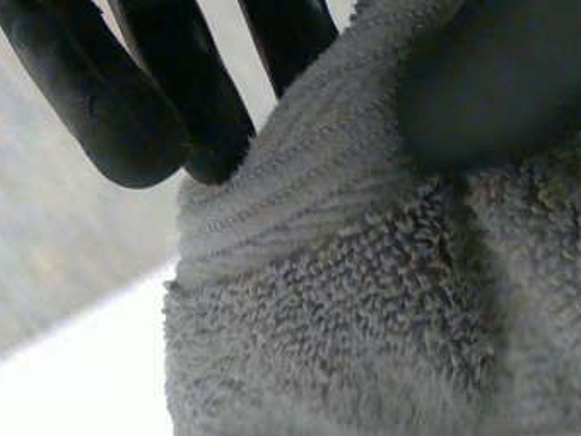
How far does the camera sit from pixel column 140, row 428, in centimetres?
41.1 centimetres.

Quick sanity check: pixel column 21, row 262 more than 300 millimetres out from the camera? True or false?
True.

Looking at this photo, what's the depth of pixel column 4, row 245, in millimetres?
602 millimetres.

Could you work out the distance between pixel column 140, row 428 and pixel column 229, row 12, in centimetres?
37.7 centimetres.

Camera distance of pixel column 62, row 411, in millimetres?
479 millimetres.

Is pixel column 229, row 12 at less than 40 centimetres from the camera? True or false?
False.

